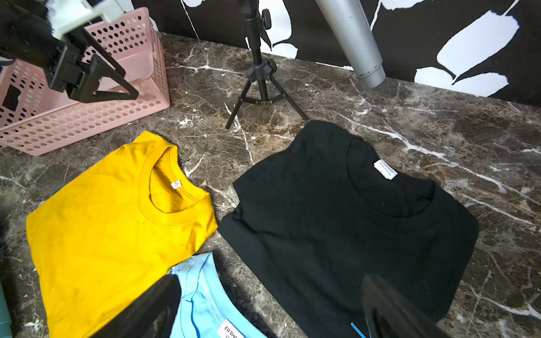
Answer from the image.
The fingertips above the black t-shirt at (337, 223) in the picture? No
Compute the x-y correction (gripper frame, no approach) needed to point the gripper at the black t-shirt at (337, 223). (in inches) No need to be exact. Right by 4 in, down by 4 in
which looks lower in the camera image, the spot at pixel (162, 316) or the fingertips The spot at pixel (162, 316)
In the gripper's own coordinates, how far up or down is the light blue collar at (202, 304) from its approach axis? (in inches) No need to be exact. Down by 6 in
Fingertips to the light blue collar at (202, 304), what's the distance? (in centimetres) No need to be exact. 20 cm
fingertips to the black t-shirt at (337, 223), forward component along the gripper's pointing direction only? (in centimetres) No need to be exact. 15 cm
